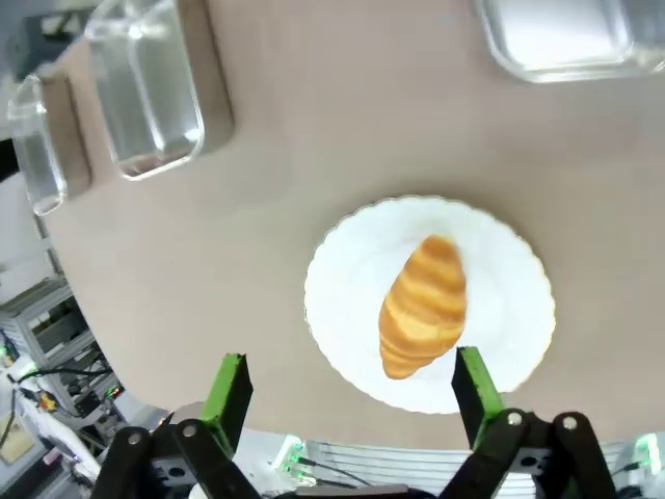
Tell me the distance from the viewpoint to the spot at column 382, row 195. 0.297m
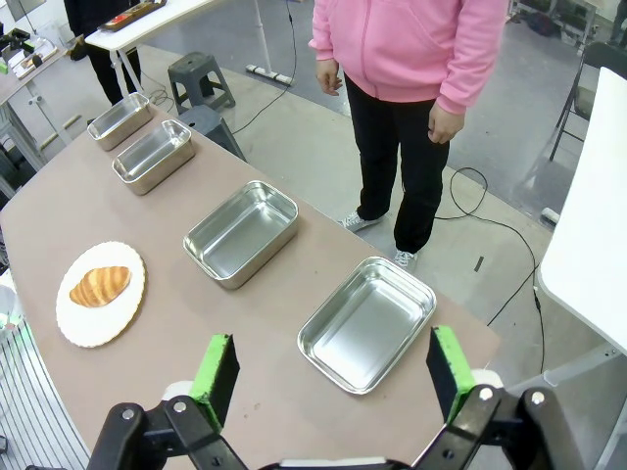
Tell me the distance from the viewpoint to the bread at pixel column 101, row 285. 0.556m
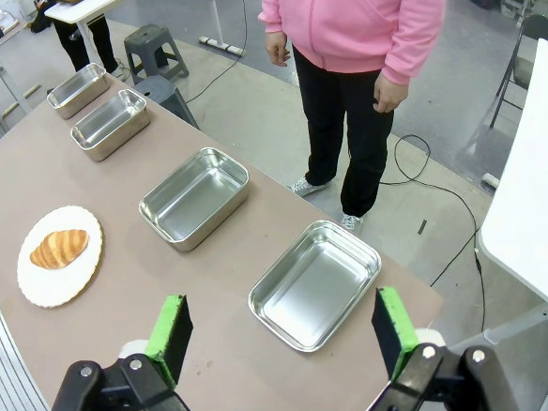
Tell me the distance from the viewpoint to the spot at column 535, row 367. 1.079m
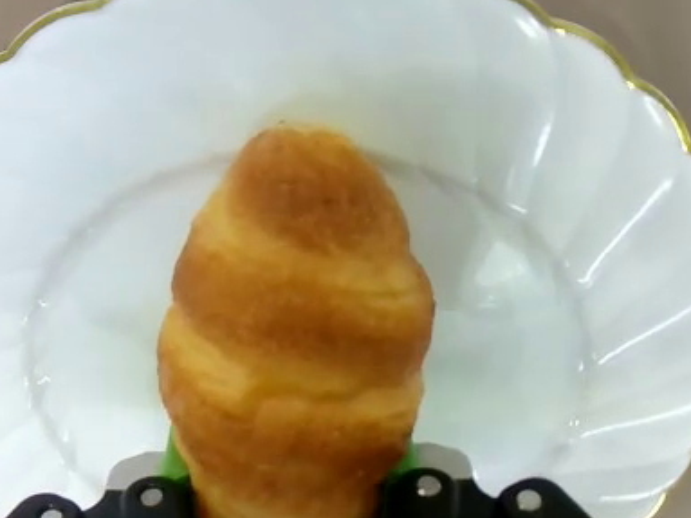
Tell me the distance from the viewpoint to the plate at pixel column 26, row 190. 0.120m
